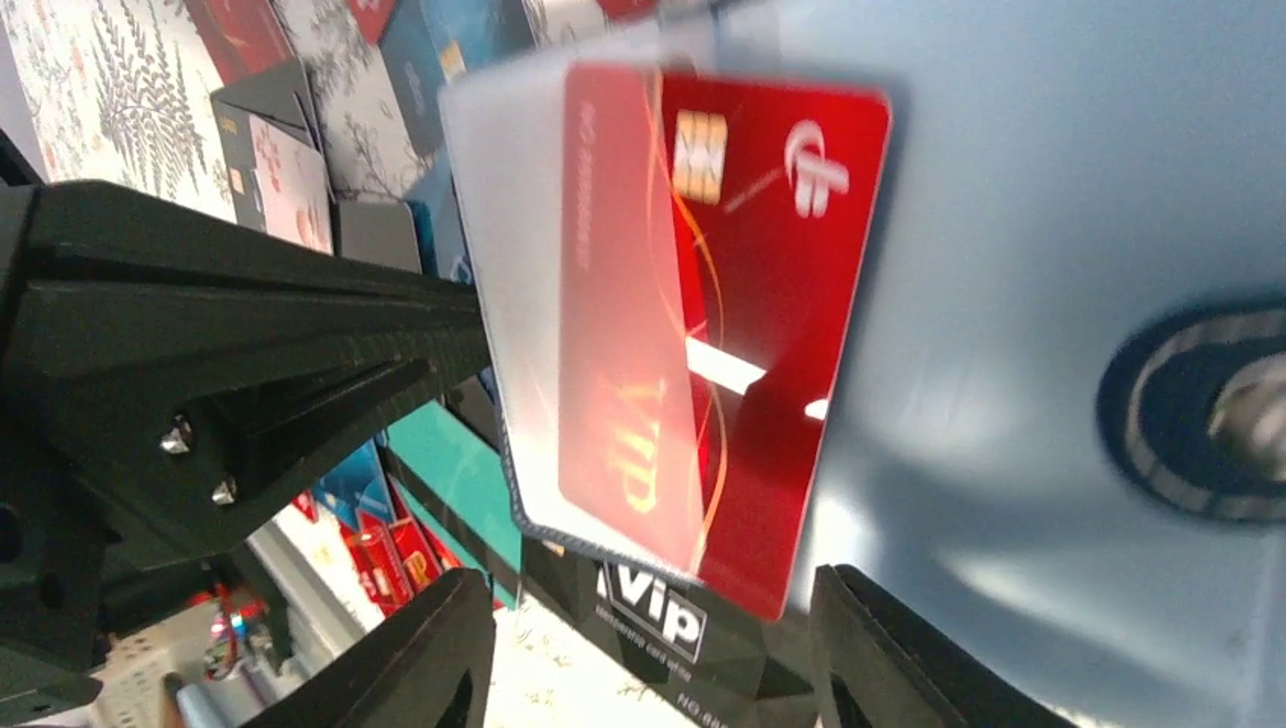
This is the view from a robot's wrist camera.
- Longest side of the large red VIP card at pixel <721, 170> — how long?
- Somewhere around 8.4 cm.
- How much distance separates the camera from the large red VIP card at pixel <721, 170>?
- It's about 9.4 cm away.
